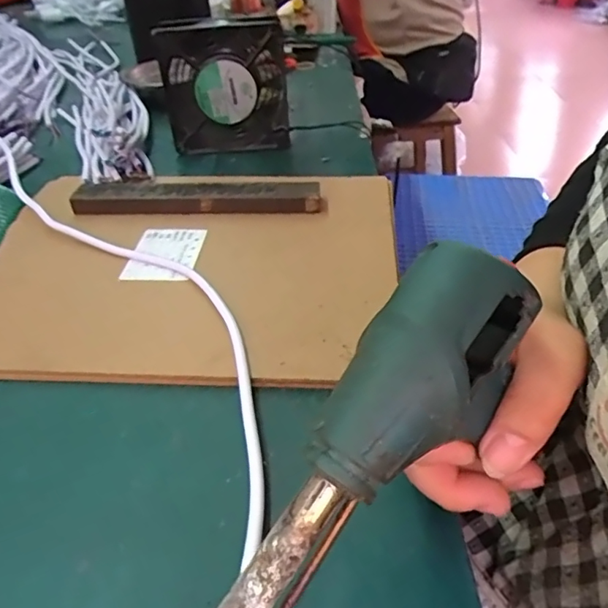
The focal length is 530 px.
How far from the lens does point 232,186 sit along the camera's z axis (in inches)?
17.67

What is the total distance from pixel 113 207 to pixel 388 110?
1027 mm

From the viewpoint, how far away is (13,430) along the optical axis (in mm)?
273

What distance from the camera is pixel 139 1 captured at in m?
0.709

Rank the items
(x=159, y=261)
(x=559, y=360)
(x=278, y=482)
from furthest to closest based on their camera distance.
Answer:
(x=159, y=261) → (x=278, y=482) → (x=559, y=360)

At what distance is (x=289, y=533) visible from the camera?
153mm

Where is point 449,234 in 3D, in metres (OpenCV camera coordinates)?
(0.300, -0.143, 1.099)

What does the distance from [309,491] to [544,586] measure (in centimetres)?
16.5

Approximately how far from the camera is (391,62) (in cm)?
133.6

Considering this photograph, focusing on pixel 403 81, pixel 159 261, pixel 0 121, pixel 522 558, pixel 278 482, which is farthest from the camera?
pixel 403 81

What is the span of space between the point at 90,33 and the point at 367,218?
998mm

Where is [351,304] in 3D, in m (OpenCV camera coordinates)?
(0.031, 0.000, 0.342)

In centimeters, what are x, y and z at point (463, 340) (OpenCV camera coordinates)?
(4.7, 1.1, 15.7)

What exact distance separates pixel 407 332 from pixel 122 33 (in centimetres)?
126.3

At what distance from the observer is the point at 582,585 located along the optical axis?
0.772 ft

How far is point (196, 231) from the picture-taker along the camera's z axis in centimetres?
42.2

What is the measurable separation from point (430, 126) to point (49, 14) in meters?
0.999

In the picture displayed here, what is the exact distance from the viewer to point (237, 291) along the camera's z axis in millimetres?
356

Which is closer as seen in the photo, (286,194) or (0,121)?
(286,194)

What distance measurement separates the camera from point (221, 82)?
1.712ft

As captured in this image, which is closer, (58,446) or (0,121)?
(58,446)

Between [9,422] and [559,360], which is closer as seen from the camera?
[559,360]

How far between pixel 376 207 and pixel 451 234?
0.698 m
